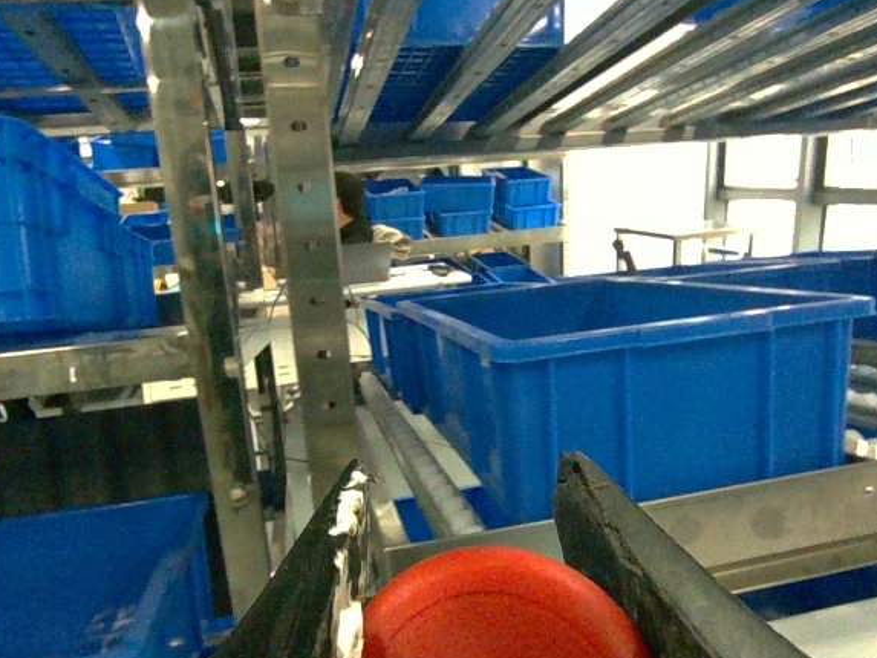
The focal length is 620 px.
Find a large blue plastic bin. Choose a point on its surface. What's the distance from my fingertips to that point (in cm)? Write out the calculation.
Where the fingertips would meet: at (470, 479), depth ≈ 10.0 cm
Large blue plastic bin: at (692, 387), depth ≈ 52.8 cm
Ahead = object depth − fingertip depth = 52.8 − 10.0 = 42.8 cm
Right of the fingertips ≈ 22.7 cm
Down from the fingertips ≈ 1.8 cm
Distance = √(ahead² + right² + down²) = √(42.8² + 22.7² + 1.8²) = 48.5 cm
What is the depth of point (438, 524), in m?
0.60
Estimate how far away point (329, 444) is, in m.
0.55
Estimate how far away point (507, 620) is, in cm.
6.8
